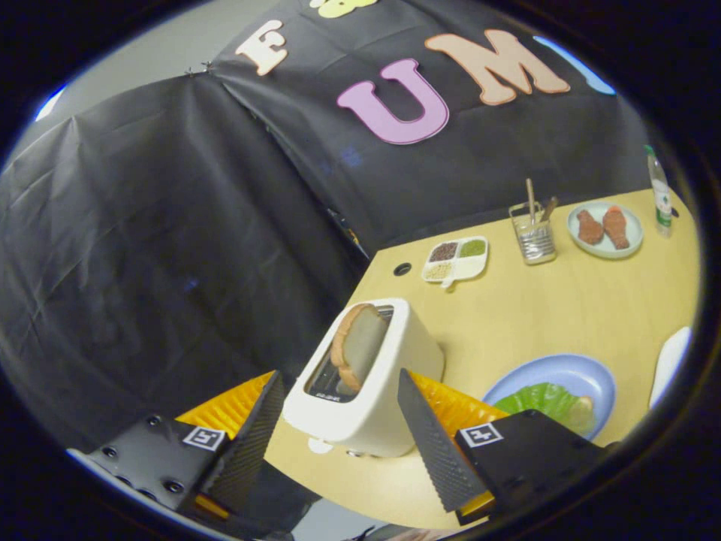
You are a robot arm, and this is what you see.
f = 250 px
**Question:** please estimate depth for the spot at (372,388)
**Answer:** The depth is 0.203 meters.

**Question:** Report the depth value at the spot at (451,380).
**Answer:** I'd estimate 0.340 meters.

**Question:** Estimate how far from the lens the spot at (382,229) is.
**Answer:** I'd say 0.964 meters.

